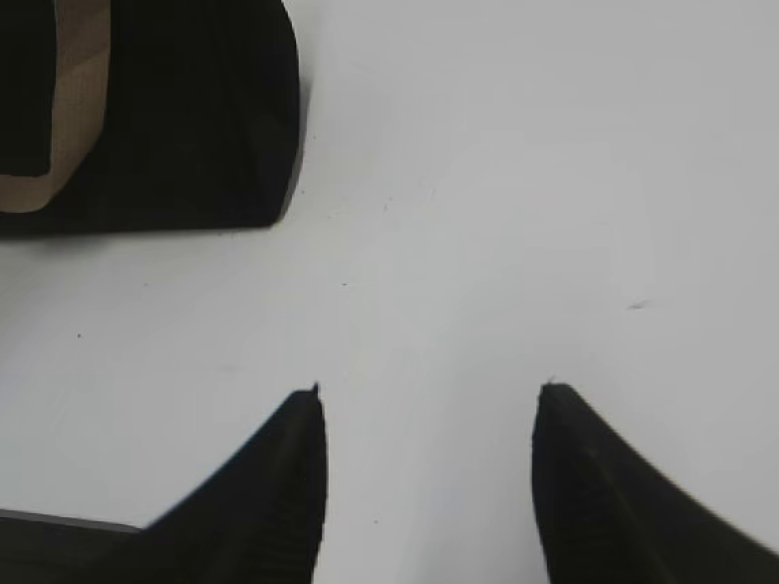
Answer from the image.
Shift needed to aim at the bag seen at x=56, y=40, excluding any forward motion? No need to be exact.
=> 18 cm left, then 5 cm up
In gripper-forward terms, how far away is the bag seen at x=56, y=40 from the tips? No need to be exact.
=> approximately 27 cm
